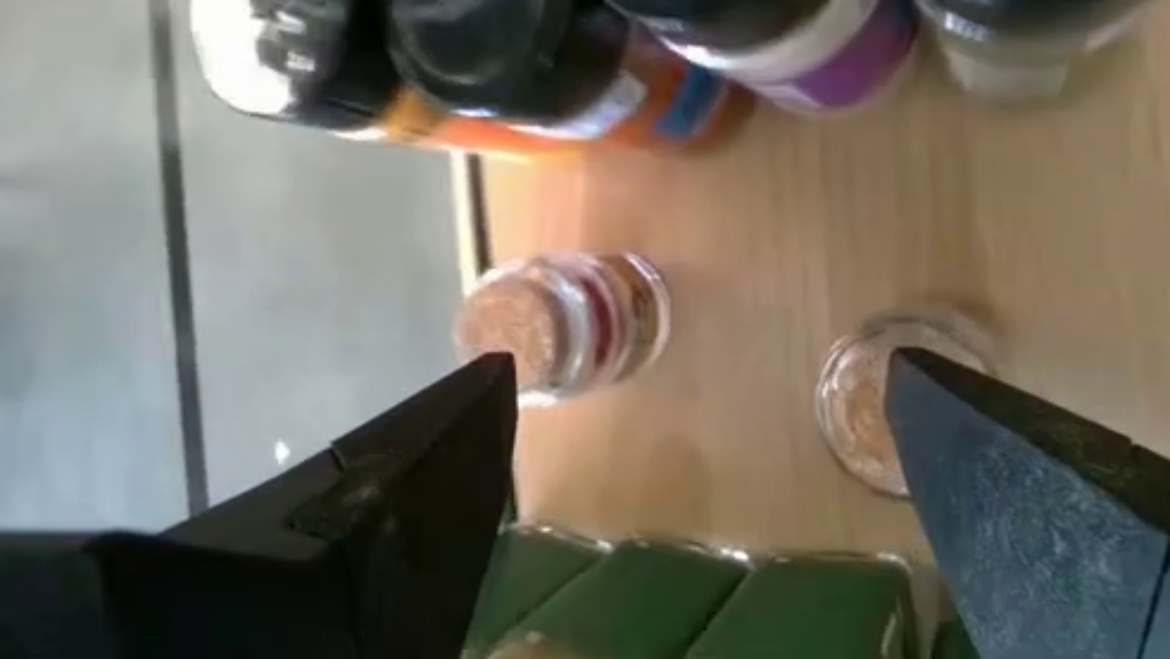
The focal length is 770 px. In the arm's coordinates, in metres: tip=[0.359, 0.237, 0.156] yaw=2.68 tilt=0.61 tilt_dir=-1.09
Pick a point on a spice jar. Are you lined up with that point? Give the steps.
Spice jar: pixel (569, 310)
Going straight down, the gripper lands at: (878, 315)
Gap right in the picture ≈ -0.063 m
Gap up in the picture ≈ 0.003 m
Picture right, in the arm's axes = (cos(yaw), sin(yaw)) = (cos(2.68), sin(2.68)) = (-0.895, 0.445)
Picture up, in the arm's axes = (-sin(yaw), cos(yaw)) = (-0.445, -0.895)
Move = gap right × picture right + gap up × picture up = -0.063 × (-0.895, 0.445) + 0.003 × (-0.445, -0.895) = (0.055, -0.031) m
Target = tip + move = (0.359, 0.237) + (0.055, -0.031) = (0.414, 0.206) m
Length of the move = √(0.055² + (-0.031)²) = 0.063 m
Lined up (within 0.02 m)? 0.063 ≥ 0.02, so no
